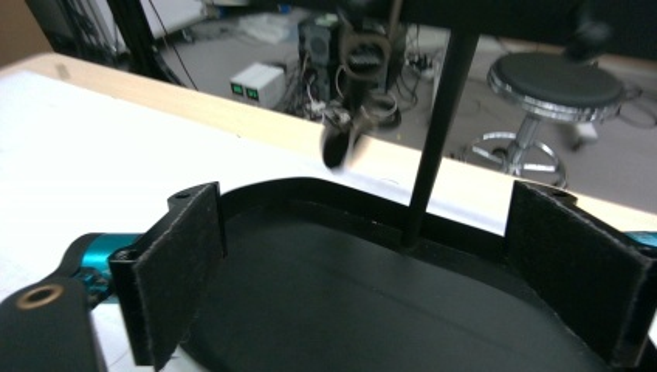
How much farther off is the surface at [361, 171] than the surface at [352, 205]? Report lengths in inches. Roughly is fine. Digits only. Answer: 3
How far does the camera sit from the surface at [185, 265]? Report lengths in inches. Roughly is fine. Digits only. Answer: 3
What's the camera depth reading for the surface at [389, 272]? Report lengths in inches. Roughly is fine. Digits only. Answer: 10
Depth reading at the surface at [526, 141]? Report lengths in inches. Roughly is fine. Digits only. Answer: 41
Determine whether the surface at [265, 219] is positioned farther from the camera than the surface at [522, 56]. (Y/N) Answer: N
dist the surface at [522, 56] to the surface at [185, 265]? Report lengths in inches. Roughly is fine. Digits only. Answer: 45
